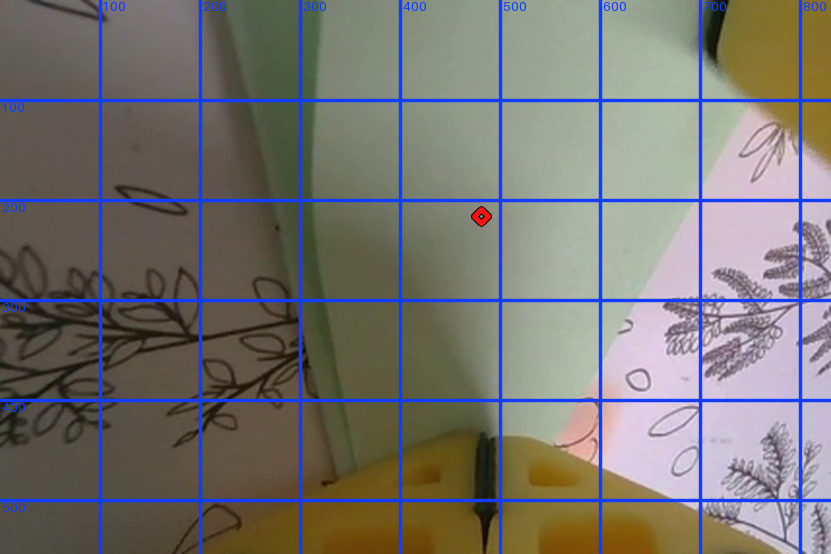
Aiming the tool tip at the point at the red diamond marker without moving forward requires 0 centimetres to the left and 3 centimetres up.
